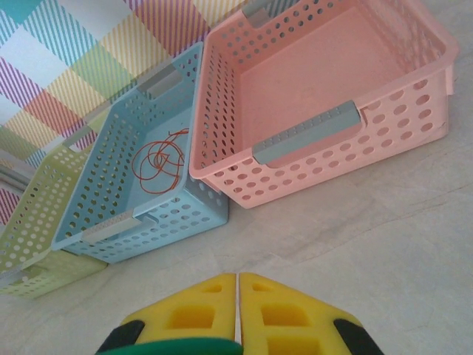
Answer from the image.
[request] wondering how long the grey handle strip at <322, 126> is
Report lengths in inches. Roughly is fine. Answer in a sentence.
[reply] The estimate for the length of the grey handle strip at <322, 126> is 3 inches.
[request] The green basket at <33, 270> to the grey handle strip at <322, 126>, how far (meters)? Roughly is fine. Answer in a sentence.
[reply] Taking depth into account, the green basket at <33, 270> and the grey handle strip at <322, 126> are 0.40 meters apart.
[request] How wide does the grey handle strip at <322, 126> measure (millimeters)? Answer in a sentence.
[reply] The grey handle strip at <322, 126> has a width of 15 millimeters.
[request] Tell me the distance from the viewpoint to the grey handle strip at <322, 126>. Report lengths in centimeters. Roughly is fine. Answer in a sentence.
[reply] The grey handle strip at <322, 126> lies at roughly 20 centimeters from the camera.
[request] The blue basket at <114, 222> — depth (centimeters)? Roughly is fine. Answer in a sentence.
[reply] In this image, the depth of the blue basket at <114, 222> is roughly 28 centimeters.
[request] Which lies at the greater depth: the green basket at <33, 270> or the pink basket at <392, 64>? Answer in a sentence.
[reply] Of the green basket at <33, 270> and the pink basket at <392, 64>, the camera is farther from the green basket.
